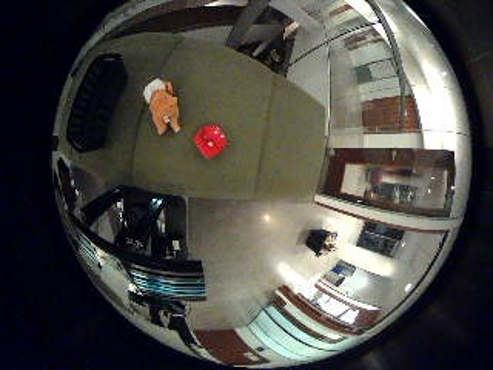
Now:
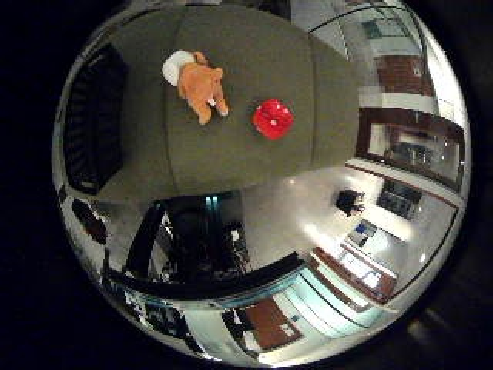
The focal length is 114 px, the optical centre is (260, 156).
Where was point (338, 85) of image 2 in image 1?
[296, 122]
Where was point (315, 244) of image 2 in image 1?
[281, 281]
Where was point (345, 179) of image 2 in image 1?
[316, 219]
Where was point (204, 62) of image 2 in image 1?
[170, 90]
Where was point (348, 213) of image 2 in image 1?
[318, 252]
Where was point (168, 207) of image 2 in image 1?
[125, 196]
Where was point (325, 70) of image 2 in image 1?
[284, 107]
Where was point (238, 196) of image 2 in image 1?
[183, 206]
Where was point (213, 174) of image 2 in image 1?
[158, 175]
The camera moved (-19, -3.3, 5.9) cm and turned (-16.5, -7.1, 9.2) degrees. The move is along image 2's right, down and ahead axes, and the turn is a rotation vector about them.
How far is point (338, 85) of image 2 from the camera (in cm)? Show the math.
In image 1: (296, 122)
Lens distortion: too large to triangulate
Depth ≈ 50.4 cm
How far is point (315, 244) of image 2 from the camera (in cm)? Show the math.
In image 1: (281, 281)
Lens distortion: too large to triangulate
Depth ≈ 180.8 cm
